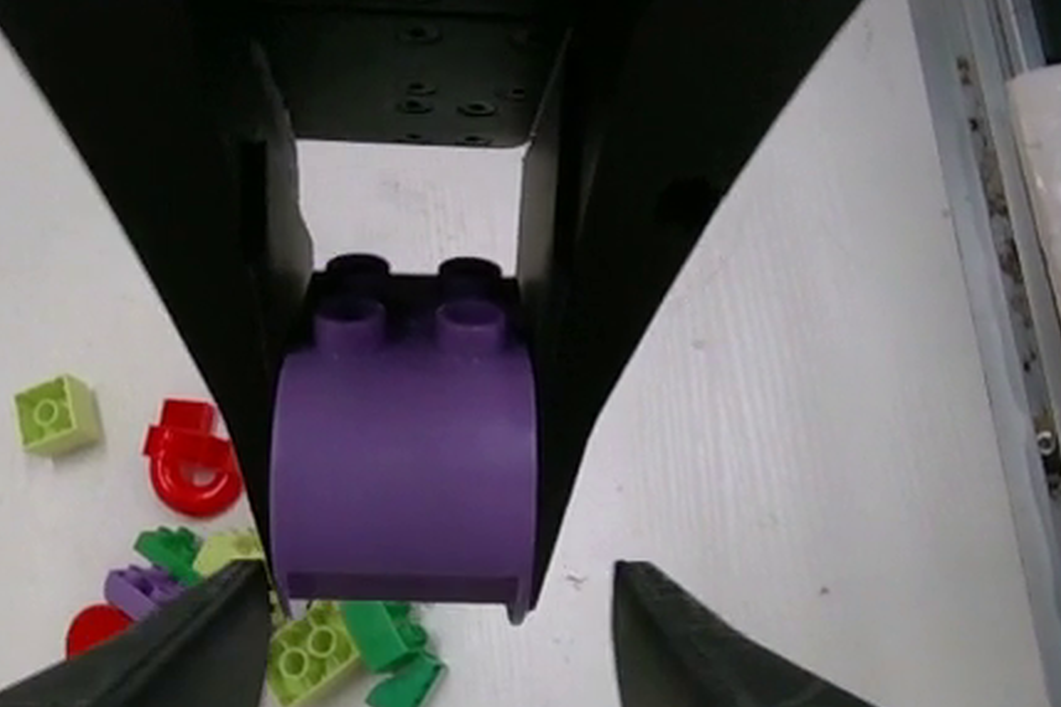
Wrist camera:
If a spotlight sweeping sideways lit the green brick at column 312, row 658 first and then the lime square brick at column 55, row 414, which way was it moving, left or right?
Left

To get the green brick at column 312, row 658 sliding away from the lime square brick at column 55, row 414, which side of it do I hit, right or left, camera view?
Left

If this image loads line by line from the top down, which of the green brick at column 312, row 658 or the small red two-stud plastic brick at column 199, row 480 appears on screen first?
The small red two-stud plastic brick

